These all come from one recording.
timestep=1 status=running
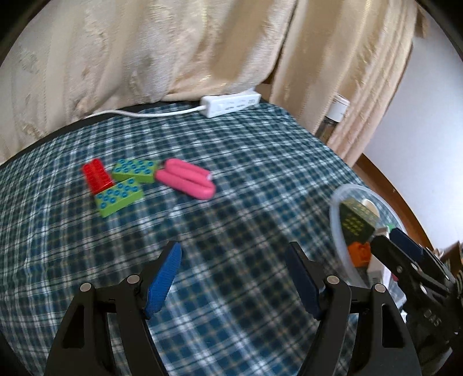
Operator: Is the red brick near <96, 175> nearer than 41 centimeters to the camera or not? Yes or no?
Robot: yes
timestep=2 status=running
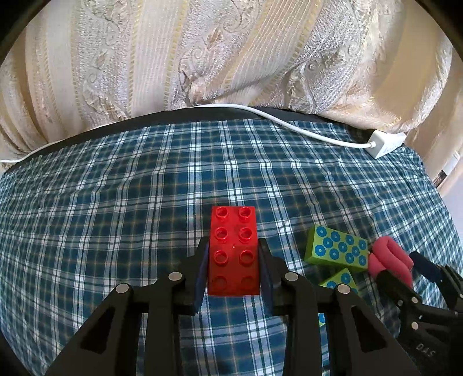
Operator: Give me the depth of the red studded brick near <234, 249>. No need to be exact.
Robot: ~11 centimeters
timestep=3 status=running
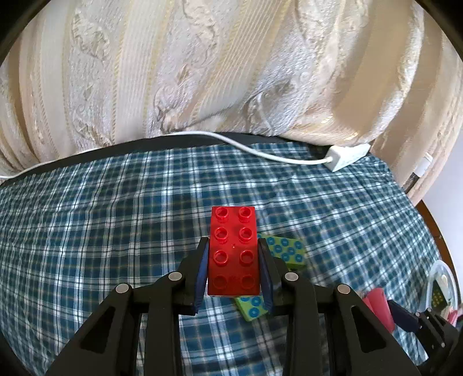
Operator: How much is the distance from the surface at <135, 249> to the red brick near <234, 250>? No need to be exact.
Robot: ~12 centimeters
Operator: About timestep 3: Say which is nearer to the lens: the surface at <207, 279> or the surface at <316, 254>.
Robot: the surface at <207, 279>
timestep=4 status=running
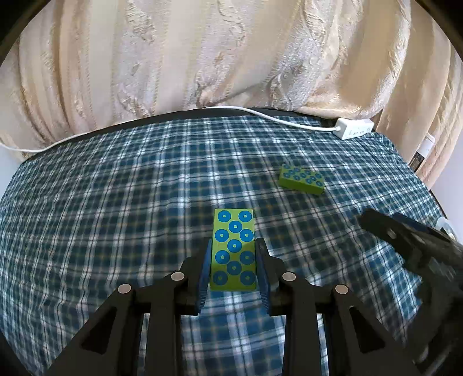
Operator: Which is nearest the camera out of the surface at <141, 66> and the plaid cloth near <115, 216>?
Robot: the plaid cloth near <115, 216>
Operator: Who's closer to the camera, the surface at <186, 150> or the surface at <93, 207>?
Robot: the surface at <93, 207>
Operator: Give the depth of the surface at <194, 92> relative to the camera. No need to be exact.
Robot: ~32 centimeters
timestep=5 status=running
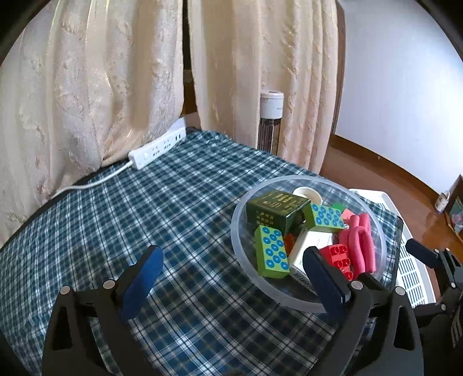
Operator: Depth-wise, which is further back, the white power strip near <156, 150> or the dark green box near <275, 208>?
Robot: the white power strip
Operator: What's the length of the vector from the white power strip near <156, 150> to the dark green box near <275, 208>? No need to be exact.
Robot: ~34 centimeters
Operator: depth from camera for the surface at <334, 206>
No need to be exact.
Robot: ~23 centimeters
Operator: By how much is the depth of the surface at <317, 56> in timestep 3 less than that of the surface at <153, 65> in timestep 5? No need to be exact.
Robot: 11 centimeters
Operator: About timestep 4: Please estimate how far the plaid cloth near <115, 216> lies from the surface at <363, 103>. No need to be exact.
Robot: ~50 centimeters
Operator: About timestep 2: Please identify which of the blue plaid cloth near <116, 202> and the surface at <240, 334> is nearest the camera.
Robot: the surface at <240, 334>
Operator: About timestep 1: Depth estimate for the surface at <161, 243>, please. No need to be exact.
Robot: ~17 centimeters
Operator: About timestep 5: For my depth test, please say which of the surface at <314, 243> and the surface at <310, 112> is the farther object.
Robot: the surface at <310, 112>
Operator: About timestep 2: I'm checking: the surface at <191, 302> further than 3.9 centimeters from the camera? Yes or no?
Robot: yes
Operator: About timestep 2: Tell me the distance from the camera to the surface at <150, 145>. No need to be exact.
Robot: ~20 centimeters
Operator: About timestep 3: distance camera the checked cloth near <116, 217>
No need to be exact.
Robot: ~19 centimeters
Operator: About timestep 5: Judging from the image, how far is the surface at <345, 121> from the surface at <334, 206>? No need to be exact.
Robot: ~241 centimeters
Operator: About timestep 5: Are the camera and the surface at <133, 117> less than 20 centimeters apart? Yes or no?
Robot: no
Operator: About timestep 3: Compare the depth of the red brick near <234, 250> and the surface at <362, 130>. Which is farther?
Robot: the surface at <362, 130>
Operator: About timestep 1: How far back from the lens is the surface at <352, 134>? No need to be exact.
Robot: ~98 centimeters
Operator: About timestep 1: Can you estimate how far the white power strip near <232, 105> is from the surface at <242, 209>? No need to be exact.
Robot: ~28 centimeters
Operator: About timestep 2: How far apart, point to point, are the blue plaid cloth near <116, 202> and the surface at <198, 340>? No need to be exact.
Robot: ~14 centimeters
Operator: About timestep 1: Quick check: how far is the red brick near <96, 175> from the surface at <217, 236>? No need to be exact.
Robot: ~18 centimeters
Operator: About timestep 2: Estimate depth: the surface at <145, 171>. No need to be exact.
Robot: ~18 centimeters
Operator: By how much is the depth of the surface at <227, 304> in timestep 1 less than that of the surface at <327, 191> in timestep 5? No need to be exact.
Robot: 14 centimeters
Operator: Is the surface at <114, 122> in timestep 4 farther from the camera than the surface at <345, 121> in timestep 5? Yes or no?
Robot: no
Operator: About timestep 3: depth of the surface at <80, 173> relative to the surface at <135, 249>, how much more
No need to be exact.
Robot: ~6 centimeters
